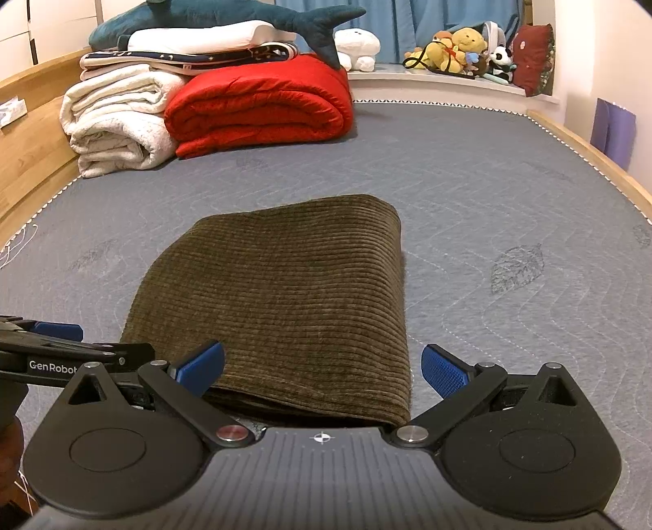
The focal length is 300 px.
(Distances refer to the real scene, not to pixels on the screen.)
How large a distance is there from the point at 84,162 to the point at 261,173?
2.861 feet

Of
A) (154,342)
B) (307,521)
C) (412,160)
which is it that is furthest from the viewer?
(412,160)

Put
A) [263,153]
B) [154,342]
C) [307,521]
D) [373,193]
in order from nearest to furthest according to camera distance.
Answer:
[307,521], [154,342], [373,193], [263,153]

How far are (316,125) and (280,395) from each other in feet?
2.49

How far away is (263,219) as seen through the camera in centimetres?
37.9

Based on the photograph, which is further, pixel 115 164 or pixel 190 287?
pixel 115 164

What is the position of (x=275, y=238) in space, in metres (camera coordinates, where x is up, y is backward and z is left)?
(0.043, -0.357, 0.058)

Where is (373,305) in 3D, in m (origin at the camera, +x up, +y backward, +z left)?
(-0.028, -0.276, -0.045)

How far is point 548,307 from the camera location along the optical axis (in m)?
0.32

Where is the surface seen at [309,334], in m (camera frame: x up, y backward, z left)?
(-0.052, -0.263, 0.013)

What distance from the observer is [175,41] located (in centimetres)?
70.7

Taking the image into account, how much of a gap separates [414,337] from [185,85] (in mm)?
1014

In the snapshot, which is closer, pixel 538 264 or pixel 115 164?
pixel 538 264

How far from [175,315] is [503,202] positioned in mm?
585

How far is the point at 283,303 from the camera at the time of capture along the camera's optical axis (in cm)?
29.8

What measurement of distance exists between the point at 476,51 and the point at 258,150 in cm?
116.6

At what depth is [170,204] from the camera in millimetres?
641

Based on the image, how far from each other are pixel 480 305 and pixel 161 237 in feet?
1.83

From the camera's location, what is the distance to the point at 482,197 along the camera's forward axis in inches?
21.04

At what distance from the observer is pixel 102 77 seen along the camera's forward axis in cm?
71.0

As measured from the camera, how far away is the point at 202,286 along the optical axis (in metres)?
0.33

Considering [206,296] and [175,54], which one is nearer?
[206,296]

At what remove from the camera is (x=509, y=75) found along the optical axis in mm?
1032
